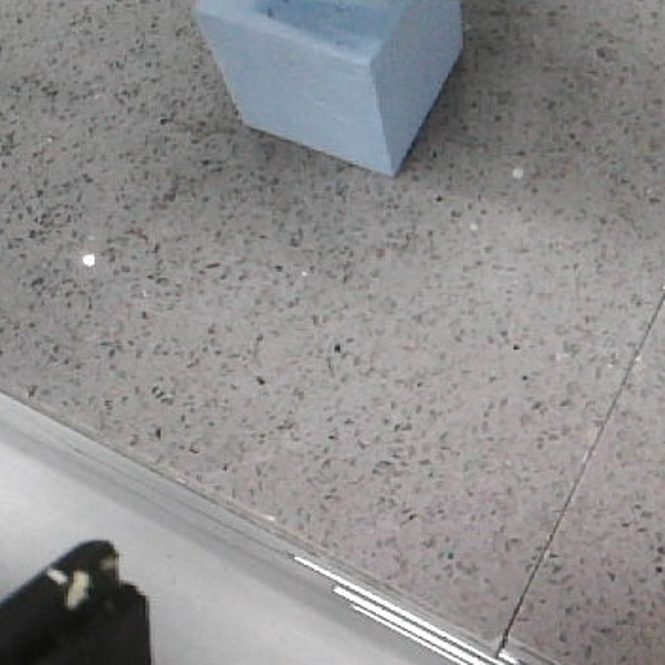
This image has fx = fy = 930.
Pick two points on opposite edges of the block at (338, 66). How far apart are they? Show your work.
Physical size ≈ 8.0 cm
Opposite edges: (234, 99), (460, 30)
Apparent size = √((460 - 234)² + (99 - 30)²) = 236 px
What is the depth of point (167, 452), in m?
0.286
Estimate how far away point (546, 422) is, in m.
0.282
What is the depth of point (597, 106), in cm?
32.4
